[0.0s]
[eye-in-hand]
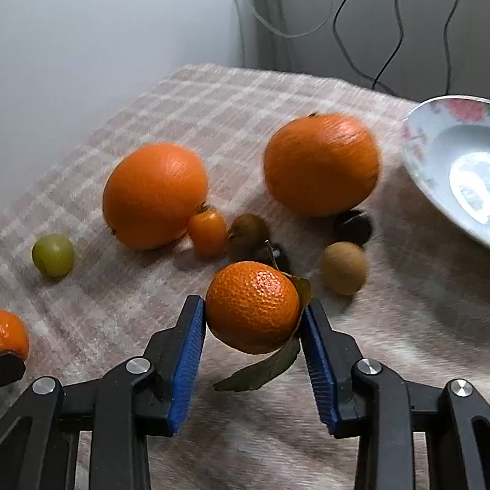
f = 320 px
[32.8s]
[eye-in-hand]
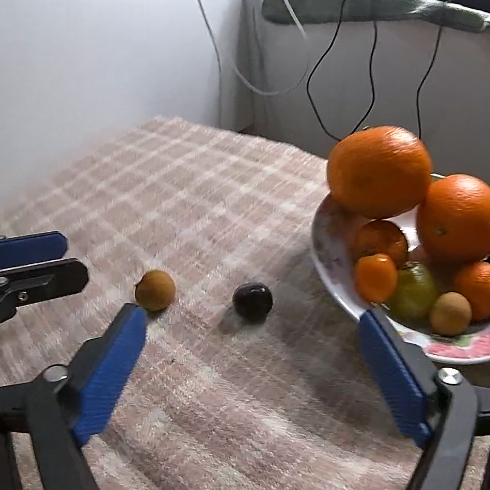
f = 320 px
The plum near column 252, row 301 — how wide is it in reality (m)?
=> 0.025 m
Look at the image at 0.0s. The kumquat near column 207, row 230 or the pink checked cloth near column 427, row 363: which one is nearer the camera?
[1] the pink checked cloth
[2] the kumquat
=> [1] the pink checked cloth
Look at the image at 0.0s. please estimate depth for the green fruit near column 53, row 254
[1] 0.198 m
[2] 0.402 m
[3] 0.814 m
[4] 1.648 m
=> [1] 0.198 m
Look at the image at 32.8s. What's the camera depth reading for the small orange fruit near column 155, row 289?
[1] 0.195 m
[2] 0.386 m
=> [1] 0.195 m
